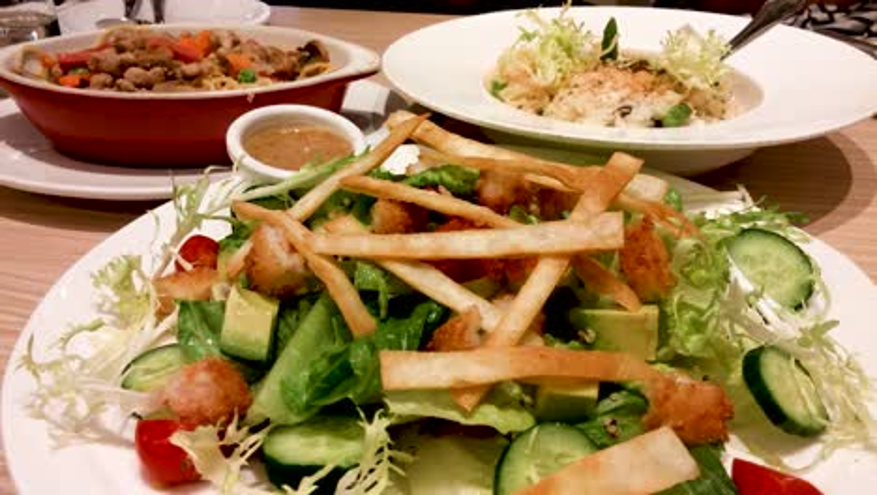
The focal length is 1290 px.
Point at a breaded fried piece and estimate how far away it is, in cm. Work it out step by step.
Position in the image: (688, 409)
Endpoints: (647, 394), (729, 420)
Span in the image = sqrt((729 - 647)^2 + (420 - 394)^2) = 86 px
Actual span ≈ 3.0 cm
Distance from the camera = focal length * actual span / span in the image = 1290 * 3.0 / 86 = 45.0 cm
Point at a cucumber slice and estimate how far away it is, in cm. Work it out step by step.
Position in the image: (313, 450)
Endpoints: (265, 462), (364, 435)
Span in the image = sqrt((364 - 265)^2 + (462 - 435)^2) = 103 px
Actual span ≈ 3.6 cm
Distance from the camera = focal length * actual span / span in the image = 1290 * 3.6 / 103 = 45.1 cm
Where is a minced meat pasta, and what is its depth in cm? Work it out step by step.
Position in the image: (173, 62)
Endpoints: (19, 62), (327, 59)
Span in the image = sqrt((327 - 19)^2 + (62 - 59)^2) = 308 px
Actual span ≈ 18.9 cm
Distance from the camera = focal length * actual span / span in the image = 1290 * 18.9 / 308 = 79.2 cm
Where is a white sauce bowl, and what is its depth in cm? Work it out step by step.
Position in the image: (283, 119)
Endpoints: (225, 147), (355, 124)
Span in the image = sqrt((355 - 225)^2 + (147 - 124)^2) = 132 px
Actual span ≈ 6.9 cm
Distance from the camera = focal length * actual span / span in the image = 1290 * 6.9 / 132 = 67.4 cm
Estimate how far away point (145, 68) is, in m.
0.77
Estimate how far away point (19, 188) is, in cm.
67.5
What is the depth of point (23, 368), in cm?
48.0
